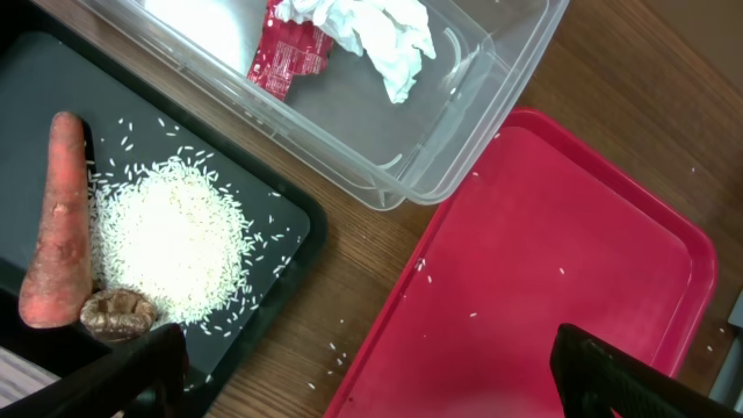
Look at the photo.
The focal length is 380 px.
* **forward TCP travel left to the shallow black rectangular tray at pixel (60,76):** 21.4 cm
* **forward TCP travel left to the carrot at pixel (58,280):** 12.5 cm
* **forward TCP travel left to the white tissue:** 25.3 cm
* **forward TCP travel left to the red snack wrapper:** 23.8 cm
* **forward TCP travel left to the small brown food scrap:** 12.5 cm
* **the small brown food scrap left or right of hand:** left
